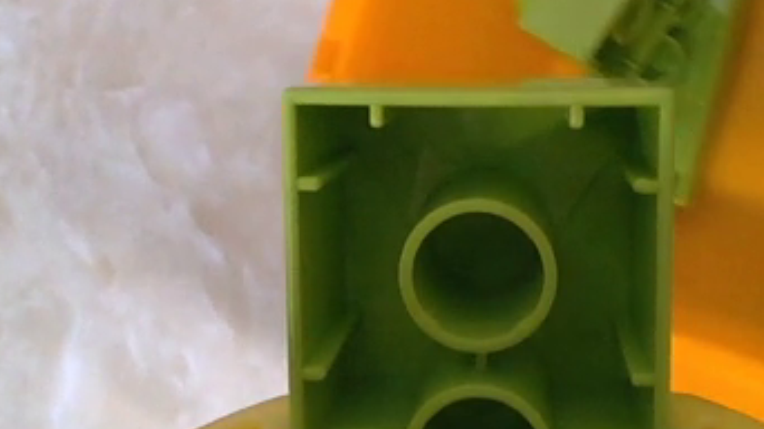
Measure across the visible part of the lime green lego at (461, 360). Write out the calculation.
Physical size ~ 3.2 cm
Opposite edges: (291, 360), (669, 360)
Size in the image = 669 - 291 = 378 px
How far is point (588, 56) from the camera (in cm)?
18.2
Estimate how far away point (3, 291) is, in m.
0.344
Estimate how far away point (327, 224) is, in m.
0.081
